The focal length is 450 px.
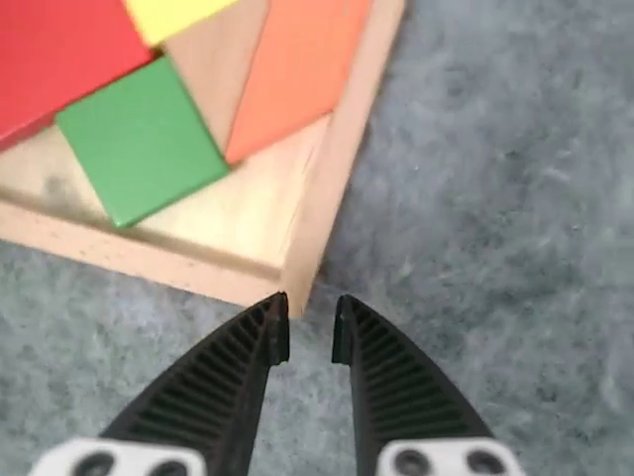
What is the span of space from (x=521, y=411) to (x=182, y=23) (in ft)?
0.535

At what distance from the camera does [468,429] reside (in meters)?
0.082

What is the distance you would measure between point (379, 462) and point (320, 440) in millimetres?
83

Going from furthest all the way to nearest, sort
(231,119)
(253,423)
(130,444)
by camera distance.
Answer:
(231,119), (253,423), (130,444)

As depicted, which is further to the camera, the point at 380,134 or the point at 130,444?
the point at 380,134

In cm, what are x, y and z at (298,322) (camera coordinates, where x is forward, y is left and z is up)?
(14.6, 0.4, -2.9)

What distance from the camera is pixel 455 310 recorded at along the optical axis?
149mm

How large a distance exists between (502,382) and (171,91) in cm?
14.0

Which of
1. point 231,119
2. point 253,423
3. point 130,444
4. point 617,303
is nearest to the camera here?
point 130,444

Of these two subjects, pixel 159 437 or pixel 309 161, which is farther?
pixel 309 161

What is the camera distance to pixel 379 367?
0.100 meters

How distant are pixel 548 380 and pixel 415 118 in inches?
3.90

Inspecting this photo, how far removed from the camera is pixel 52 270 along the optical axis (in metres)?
0.140

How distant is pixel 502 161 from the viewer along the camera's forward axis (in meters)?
0.145

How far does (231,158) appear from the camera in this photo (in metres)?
0.131

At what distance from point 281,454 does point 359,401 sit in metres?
0.072

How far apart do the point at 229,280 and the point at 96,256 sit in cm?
3.9

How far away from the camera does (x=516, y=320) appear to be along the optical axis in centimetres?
15.1

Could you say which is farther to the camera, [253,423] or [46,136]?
[46,136]

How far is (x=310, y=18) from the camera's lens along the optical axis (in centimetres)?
12.8

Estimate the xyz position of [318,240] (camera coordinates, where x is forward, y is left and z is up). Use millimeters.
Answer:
(135, -2, -2)

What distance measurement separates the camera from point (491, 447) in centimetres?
7.6

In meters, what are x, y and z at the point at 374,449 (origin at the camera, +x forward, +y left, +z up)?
(0.079, -0.011, -0.038)
